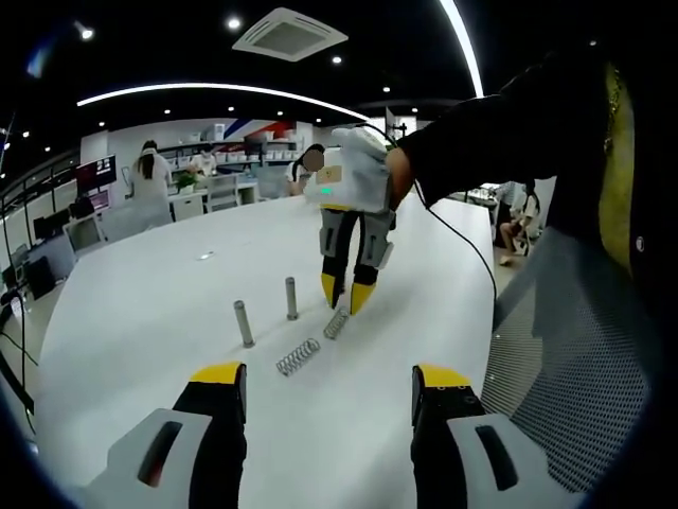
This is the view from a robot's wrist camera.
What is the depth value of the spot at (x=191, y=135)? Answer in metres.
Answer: Its depth is about 3.84 metres.
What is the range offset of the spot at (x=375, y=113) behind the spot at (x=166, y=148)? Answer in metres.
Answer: The spot at (x=375, y=113) is 1.59 metres farther back.
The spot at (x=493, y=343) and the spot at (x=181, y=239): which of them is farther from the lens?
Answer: The spot at (x=181, y=239), it's more distant.
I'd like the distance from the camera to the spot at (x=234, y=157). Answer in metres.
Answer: Its depth is about 4.62 metres.
